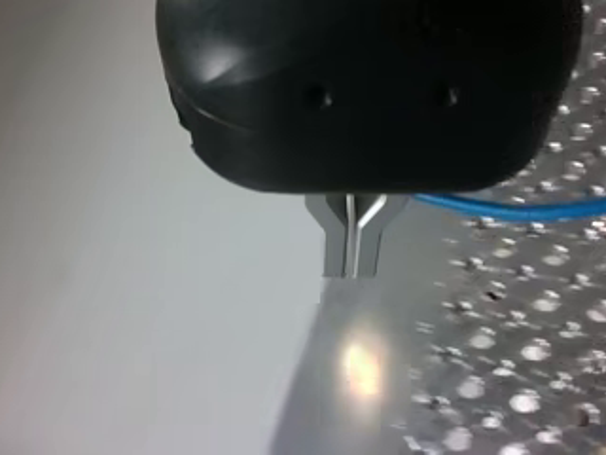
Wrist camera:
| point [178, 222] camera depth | 31 cm |
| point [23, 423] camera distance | 29 cm |
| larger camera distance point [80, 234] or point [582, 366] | Point [80, 234] |
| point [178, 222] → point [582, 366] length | 20 cm |
